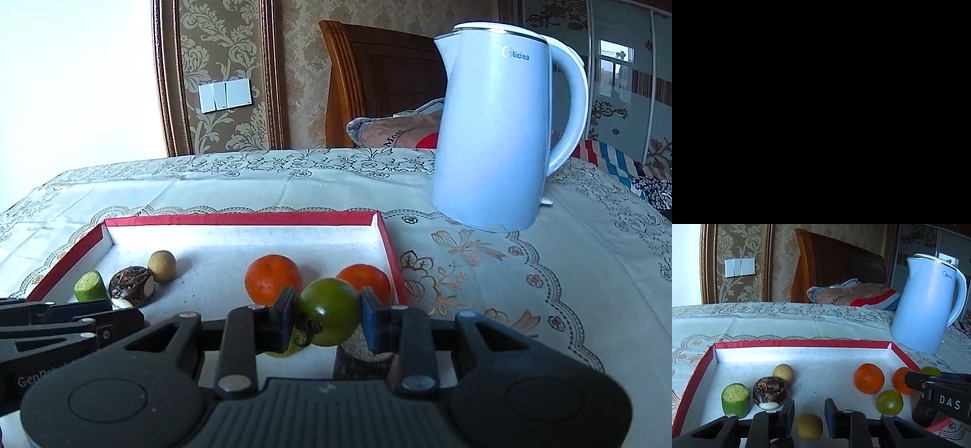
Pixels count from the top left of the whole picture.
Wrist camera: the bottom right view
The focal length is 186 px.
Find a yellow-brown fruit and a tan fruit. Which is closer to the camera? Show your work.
Yellow-brown fruit: pixel (809, 430), depth ≈ 17.1 cm
Tan fruit: pixel (783, 372), depth ≈ 23.4 cm
Comparison: 17.1 < 23.4
Closer: yellow-brown fruit
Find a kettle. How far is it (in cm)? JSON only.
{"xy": [926, 305], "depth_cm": 34.9}
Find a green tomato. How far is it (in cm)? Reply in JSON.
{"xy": [889, 402], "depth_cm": 19.7}
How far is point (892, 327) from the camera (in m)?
0.445
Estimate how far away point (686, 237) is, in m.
0.530
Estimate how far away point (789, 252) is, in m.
1.052
